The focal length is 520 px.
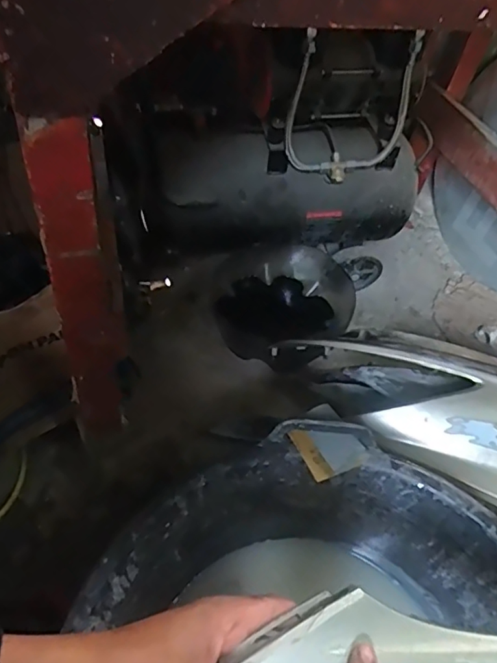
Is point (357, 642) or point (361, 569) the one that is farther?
point (361, 569)

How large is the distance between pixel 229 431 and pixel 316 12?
61.3cm

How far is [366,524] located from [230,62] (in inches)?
26.51

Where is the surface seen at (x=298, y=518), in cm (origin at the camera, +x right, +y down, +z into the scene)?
(5.6, 21.4, 61.6)

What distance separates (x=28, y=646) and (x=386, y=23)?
0.47 m

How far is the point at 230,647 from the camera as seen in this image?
0.32 metres

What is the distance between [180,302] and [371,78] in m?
0.50

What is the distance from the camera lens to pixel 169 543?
541 mm

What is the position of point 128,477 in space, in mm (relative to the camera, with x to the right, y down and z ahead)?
(-178, 215, 775)

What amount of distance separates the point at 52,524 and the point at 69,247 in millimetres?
452

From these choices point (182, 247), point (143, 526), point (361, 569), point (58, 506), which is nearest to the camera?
point (143, 526)

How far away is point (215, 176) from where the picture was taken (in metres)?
0.81

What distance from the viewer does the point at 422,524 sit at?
22.46 inches

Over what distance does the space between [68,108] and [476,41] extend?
35.18 inches

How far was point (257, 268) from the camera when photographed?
100.2cm

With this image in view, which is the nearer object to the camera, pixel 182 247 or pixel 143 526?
pixel 143 526

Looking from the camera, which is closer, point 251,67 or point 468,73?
point 251,67

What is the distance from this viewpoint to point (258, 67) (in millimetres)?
783

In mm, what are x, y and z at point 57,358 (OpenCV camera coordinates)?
(-242, 33, 646)

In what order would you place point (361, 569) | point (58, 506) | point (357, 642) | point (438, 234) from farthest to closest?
point (438, 234) > point (58, 506) > point (361, 569) > point (357, 642)

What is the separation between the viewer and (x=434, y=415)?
668 mm

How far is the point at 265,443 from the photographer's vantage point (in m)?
0.55

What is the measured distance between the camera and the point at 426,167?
3.742ft
